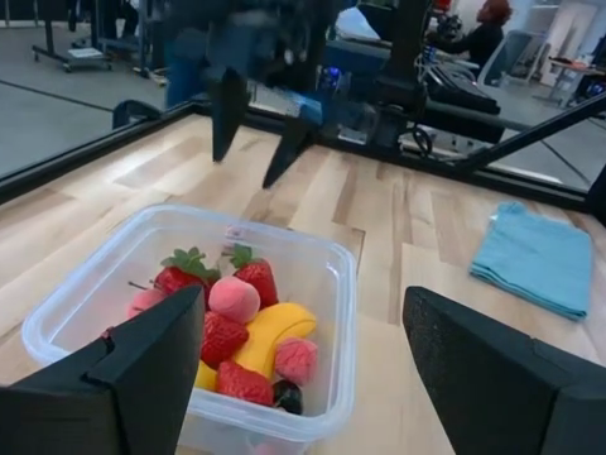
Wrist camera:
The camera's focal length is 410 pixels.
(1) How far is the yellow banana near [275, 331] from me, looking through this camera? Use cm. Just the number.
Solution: 29.9
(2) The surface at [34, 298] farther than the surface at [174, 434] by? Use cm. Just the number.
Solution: 22.5
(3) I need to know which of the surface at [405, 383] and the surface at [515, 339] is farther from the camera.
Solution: surface at [405, 383]
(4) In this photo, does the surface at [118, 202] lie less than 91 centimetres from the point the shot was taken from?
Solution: yep
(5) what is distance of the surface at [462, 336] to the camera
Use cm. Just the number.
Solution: 8.3
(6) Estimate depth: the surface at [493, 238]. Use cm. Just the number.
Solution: 55.6
